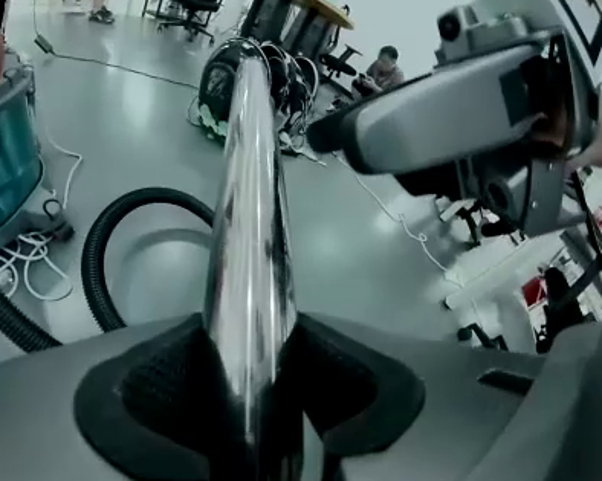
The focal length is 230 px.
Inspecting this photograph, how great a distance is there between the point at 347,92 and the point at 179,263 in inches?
161.93

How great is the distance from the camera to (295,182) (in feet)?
3.342

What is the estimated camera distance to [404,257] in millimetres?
1160

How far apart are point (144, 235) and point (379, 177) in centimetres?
159.0

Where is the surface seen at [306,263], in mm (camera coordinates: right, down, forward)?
(18, 74, 764)

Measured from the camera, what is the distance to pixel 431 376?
76.2 centimetres

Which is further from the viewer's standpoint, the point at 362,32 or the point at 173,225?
the point at 362,32

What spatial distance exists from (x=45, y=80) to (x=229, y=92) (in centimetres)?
94.5

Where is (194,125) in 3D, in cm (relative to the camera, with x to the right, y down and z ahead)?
(-45.1, -50.1, 85.3)

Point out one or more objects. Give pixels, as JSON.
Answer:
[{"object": "chrome tube", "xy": [249, 260]}]

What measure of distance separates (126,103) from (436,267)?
1801 millimetres

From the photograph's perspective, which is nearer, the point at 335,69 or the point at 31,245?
the point at 31,245

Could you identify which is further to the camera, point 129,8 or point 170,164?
point 129,8

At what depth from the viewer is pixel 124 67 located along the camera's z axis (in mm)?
829

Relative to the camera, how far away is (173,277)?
49.1cm

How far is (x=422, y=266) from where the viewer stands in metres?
1.217

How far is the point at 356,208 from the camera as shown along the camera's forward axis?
1179 millimetres

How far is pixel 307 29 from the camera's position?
53.76 inches
